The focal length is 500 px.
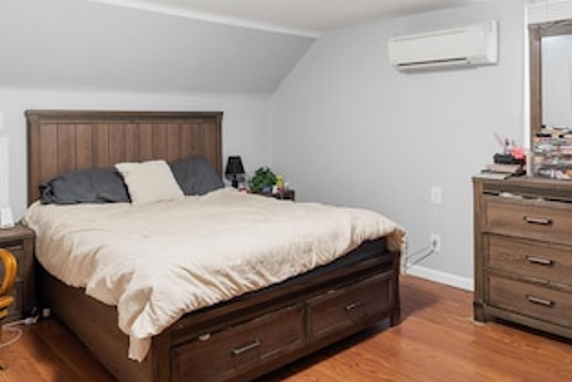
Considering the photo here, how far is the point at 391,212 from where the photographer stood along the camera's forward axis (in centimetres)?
425

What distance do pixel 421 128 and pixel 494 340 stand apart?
1660mm

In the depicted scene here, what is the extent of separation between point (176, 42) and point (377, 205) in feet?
7.12

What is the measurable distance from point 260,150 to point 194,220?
227 centimetres

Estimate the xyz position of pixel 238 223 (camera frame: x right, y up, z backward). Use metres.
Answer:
(-0.26, -0.17, -2.99)

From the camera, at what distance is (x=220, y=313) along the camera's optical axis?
95.3 inches

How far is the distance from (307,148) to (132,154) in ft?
5.33

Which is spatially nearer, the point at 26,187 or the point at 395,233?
the point at 395,233

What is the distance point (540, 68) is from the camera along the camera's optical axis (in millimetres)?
3168

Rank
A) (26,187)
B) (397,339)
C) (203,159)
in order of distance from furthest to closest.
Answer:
1. (203,159)
2. (26,187)
3. (397,339)

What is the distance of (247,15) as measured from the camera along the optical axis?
152 inches

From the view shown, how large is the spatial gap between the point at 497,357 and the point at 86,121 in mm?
3411

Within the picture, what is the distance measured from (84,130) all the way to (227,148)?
1.39 m

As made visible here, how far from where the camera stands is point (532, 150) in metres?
3.14

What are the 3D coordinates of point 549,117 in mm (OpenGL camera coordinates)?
(1778, 494, -3179)

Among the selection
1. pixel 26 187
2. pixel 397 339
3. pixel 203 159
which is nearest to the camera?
pixel 397 339

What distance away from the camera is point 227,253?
95.8 inches

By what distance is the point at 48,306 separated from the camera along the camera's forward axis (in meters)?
3.60

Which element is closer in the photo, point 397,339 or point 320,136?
point 397,339

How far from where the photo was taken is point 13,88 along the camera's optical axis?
381cm

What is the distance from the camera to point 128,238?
8.96 ft

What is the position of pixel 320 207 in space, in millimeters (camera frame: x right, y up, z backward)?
(246, -93, -3395)

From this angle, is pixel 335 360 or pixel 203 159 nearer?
pixel 335 360
